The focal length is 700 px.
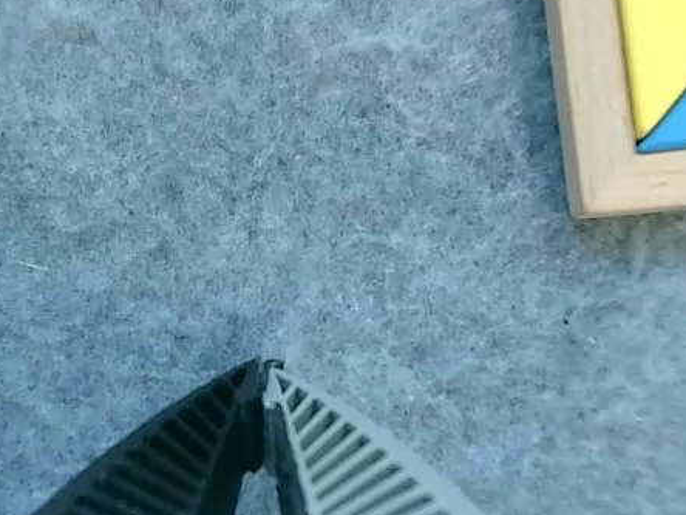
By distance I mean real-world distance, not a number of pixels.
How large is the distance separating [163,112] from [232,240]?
3.3 centimetres

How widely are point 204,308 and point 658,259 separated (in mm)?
99

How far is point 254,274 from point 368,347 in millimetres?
30

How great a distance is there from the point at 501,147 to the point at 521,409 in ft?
0.19

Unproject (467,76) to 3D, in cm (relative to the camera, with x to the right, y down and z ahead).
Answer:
(2.7, -4.0, 15.7)

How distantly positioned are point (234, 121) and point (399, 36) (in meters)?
0.04

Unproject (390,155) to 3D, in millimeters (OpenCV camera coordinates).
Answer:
(10, -23, 157)

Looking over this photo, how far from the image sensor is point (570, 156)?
0.502ft

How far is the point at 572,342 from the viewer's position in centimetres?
15.6

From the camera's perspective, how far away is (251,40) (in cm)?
15.7

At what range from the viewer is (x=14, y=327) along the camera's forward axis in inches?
6.08

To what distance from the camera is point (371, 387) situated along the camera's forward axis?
0.15m

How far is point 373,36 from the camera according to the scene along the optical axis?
157 millimetres

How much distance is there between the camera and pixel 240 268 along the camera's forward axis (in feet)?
0.51

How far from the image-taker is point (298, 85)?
0.16 meters

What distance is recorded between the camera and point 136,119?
0.514 ft

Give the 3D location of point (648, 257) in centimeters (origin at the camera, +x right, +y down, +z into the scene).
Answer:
(6.5, 0.0, 15.6)

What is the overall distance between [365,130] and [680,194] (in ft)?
0.22
